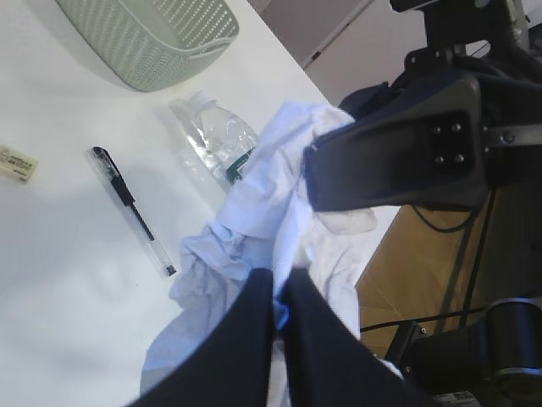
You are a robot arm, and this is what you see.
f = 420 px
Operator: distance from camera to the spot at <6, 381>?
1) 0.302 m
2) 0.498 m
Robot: 1
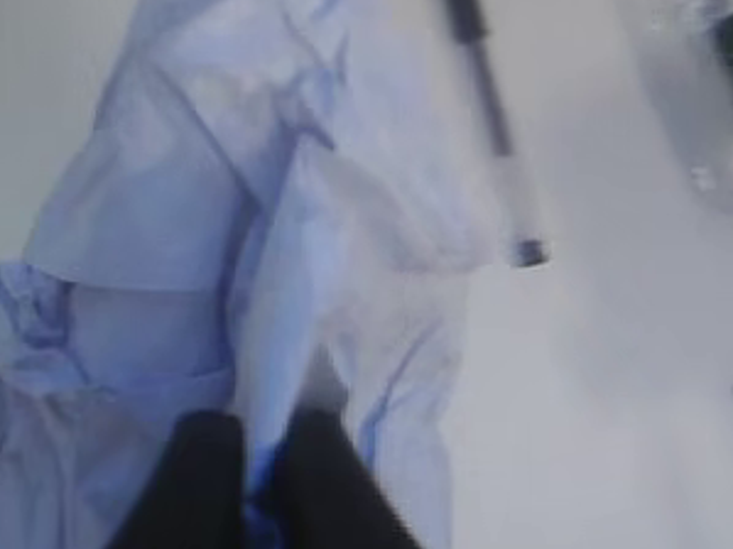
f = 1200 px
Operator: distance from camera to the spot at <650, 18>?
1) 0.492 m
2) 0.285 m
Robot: 1
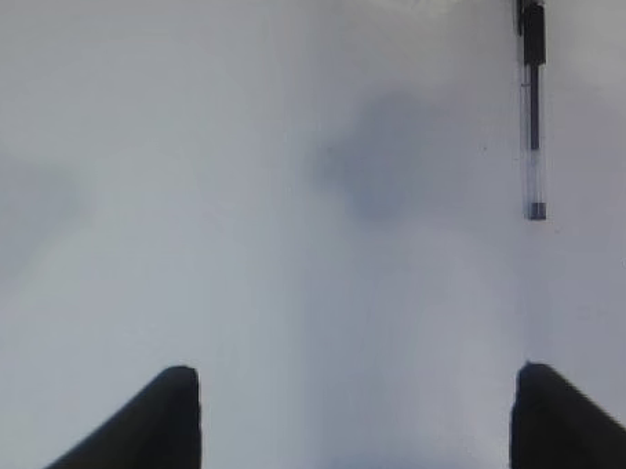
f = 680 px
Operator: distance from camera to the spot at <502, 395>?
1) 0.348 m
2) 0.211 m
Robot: 1
